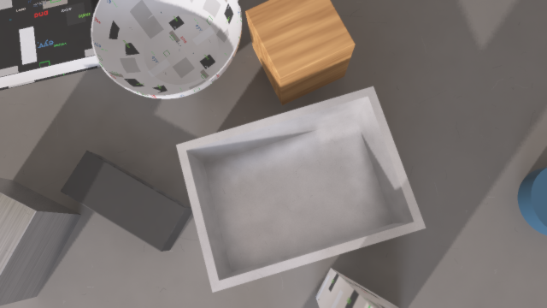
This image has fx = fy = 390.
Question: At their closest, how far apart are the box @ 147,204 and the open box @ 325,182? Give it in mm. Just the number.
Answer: 13

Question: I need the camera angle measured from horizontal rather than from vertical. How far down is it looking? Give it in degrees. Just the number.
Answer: 78

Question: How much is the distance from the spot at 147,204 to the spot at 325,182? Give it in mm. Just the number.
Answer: 151

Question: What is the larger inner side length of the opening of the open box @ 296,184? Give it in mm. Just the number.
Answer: 141

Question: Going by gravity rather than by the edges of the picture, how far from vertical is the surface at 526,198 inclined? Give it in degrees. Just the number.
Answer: 1

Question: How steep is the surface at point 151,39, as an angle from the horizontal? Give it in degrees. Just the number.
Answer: 1

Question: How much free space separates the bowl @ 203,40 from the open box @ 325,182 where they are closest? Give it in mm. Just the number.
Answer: 43

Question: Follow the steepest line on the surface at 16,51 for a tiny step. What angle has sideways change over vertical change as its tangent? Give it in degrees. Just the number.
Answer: 90

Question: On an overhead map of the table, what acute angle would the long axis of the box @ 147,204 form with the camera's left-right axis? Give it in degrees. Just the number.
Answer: 29

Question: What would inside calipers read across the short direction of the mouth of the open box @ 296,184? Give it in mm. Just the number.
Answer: 96

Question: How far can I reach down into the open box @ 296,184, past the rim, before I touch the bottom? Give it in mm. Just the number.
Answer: 58

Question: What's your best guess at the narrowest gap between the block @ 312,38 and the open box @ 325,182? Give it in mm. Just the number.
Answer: 27

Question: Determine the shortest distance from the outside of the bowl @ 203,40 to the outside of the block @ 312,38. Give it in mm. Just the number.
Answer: 4

